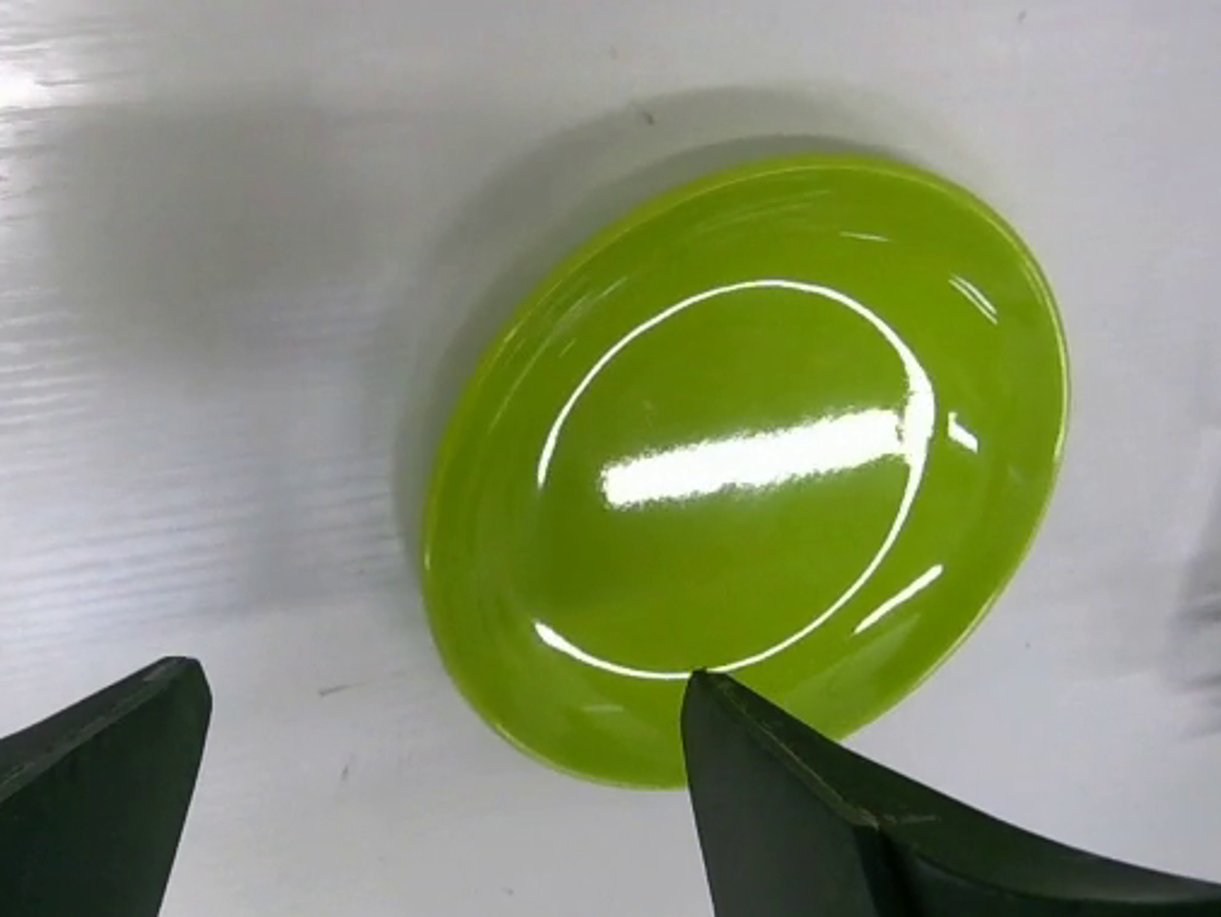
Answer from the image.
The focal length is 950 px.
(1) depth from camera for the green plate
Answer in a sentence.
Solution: The green plate sits 21.2 cm from the camera.
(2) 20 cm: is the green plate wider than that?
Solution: No
